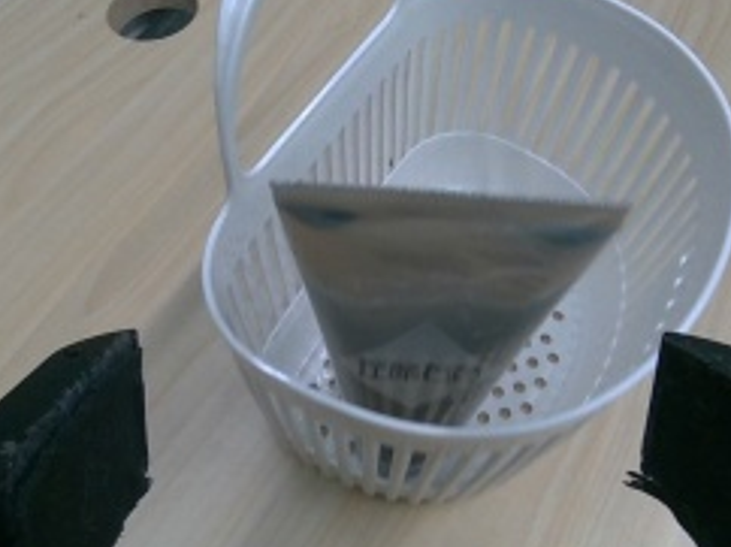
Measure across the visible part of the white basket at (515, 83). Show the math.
True size: about 12.5 cm
Edge pixels: (221, 216), (728, 250)
Size in pixels = sqrt((728 - 221)^2 + (250 - 216)^2) = 508 px
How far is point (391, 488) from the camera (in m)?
0.212
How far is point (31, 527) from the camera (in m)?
0.066
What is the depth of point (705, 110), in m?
0.185
